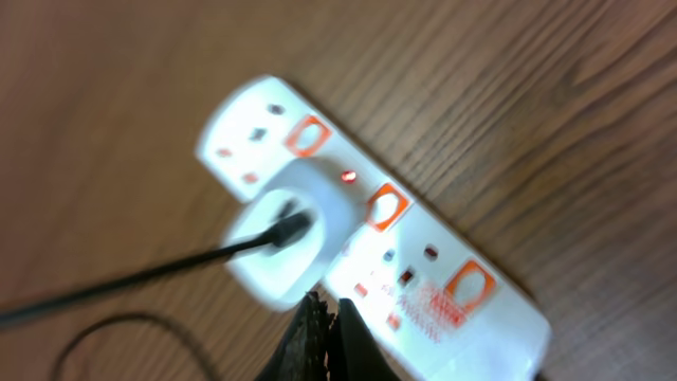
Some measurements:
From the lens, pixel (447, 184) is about 18.3 cm away.
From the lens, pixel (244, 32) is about 21.6 cm away.
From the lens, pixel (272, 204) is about 15.4 cm away.
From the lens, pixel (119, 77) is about 25.5 cm away.
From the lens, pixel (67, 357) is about 30.8 cm away.
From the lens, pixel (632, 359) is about 16.2 cm away.
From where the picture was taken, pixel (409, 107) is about 18.6 cm away.
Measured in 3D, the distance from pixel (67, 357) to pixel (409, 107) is 36.6 cm.
